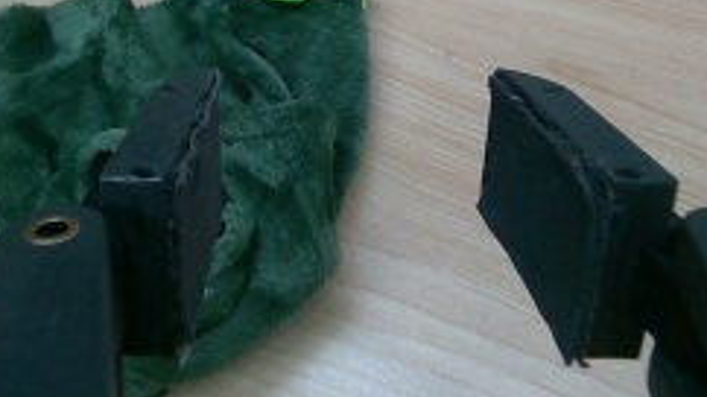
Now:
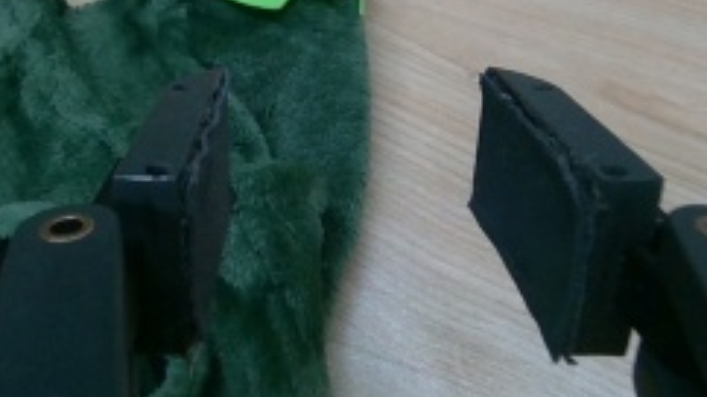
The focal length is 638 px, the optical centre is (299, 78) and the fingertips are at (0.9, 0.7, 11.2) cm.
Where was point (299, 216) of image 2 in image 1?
[317, 135]
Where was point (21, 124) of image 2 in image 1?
[104, 88]
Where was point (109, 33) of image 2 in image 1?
[168, 25]
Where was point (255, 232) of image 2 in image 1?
[285, 146]
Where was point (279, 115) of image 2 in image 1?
[300, 78]
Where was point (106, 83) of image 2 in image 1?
[168, 60]
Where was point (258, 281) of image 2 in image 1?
[287, 178]
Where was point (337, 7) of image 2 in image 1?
[345, 2]
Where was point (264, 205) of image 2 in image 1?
[291, 128]
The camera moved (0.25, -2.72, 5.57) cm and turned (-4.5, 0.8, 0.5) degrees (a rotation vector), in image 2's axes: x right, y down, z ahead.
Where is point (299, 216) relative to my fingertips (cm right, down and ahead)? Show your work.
In image 1: (317, 135)
Lens distortion: small
Corrected for the turn = (317, 135) rotated by (4.5, -0.8, -0.5) degrees = (308, 85)
Disparity in y = 85 - 216 = -131 px
Pixels from centre = 85 - 78 = 7 px
Depth = (focal length × move down - pixels from centre × move ahead) / disparity = (638 × (-2.72) - 7 × 5.57) / (-131) = (-1735.36 - 38.99) / (-131) = -1774.35 / (-131) = 13.5 cm
Right of the camera = (x - centre x) × depth / focal length = (299 - 299) × 13.5 / 638 = 0.0 cm
Down from the camera = (y - centre y) × depth / focal length = (216 - 78) × 13.5 / 638 = 2.9 cm
From the fingertips = (right, down, depth) - fingertips = (0.0, 2.9, 13.5) - (0.9, 0.7, 11.2) = (-0.9, 2.2, 2.3) cm
Would the fingertips close on that exact spot? no
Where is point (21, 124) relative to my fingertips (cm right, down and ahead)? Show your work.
In image 1: (104, 88)
Lens distortion: small
Corrected for the turn = (104, 88) rotated by (4.5, -0.8, -0.5) degrees = (94, 40)
Disparity in y = 40 - 124 = -84 px
Pixels from centre = 40 - 78 = -38 px
Depth = (focal length × move down - pixels from centre × move ahead) / disparity = (638 × (-2.72) - (-38) × 5.57) / (-84) = (-1735.36 - (-211.66)) / (-84) = -1523.7 / (-84) = 18.1 cm
Right of the camera = (x - centre x) × depth / focal length = (21 - 299) × 18.1 / 638 = -7.9 cm
Down from the camera = (y - centre y) × depth / focal length = (124 - 78) × 18.1 / 638 = 1.3 cm
From the fingertips = (right, down, depth) - fingertips = (-7.9, 1.3, 18.1) - (0.9, 0.7, 11.2) = (-8.8, 0.6, 6.9) cm
Would the fingertips close on that exact spot? no
